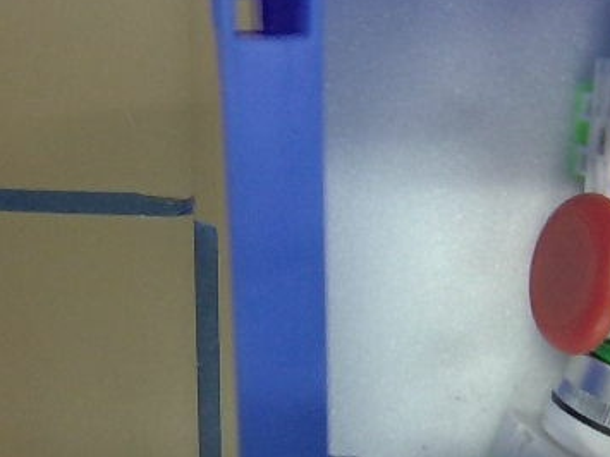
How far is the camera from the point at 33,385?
353mm

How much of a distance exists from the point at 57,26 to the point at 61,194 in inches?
2.75

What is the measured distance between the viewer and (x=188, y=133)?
1.064 ft

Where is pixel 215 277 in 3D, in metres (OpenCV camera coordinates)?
(-0.038, 0.021, 0.337)

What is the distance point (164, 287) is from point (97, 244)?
34 millimetres

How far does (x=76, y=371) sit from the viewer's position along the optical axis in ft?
1.149

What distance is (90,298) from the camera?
1.123ft

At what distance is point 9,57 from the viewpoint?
32.1cm

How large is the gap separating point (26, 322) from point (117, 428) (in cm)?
6.3

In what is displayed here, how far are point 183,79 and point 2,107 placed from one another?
3.08 inches

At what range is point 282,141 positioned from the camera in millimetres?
95

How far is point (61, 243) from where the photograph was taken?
0.337 metres

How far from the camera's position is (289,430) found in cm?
10.5

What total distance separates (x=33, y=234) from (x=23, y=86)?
0.063m

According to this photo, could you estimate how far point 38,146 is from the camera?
0.329 m

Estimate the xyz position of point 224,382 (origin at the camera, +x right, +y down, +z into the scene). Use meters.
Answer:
(-0.035, 0.067, 0.347)

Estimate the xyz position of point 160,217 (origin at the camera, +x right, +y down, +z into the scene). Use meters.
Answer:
(-0.061, -0.005, 0.333)

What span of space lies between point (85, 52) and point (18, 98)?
0.035m
